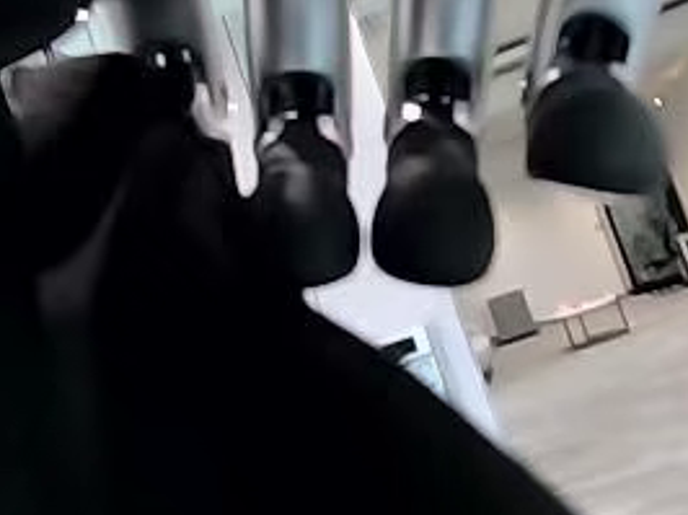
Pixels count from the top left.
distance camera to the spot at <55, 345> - 7.0 cm
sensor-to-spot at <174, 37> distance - 10.7 cm
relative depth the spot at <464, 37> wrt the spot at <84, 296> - 4.0 cm
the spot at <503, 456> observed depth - 6.9 cm
